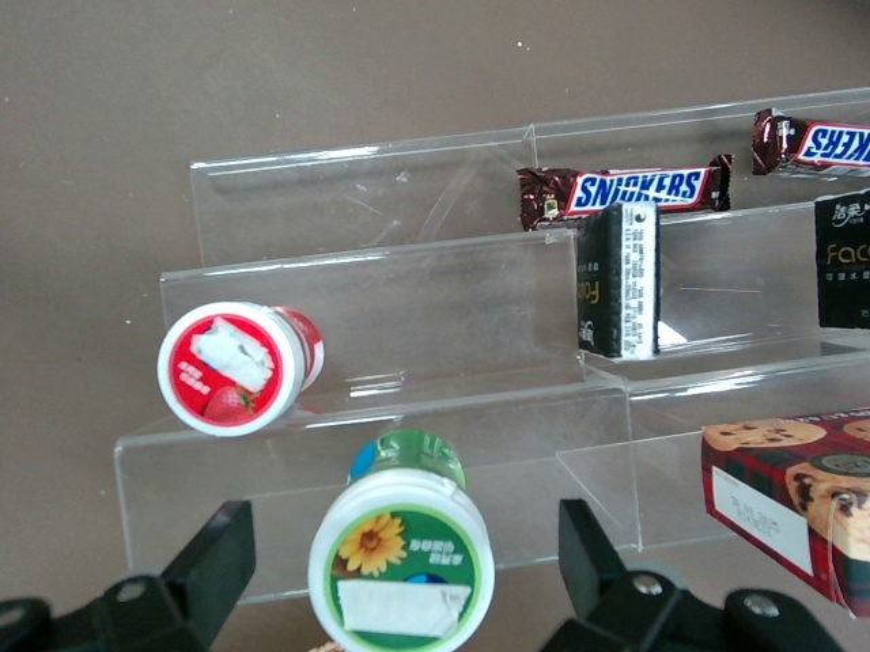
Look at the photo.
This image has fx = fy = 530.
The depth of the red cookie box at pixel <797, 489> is 17.6 cm.
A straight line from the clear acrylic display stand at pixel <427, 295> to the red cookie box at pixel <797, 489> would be 19.1 cm long.
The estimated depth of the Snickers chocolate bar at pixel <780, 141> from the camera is 34.7 cm.
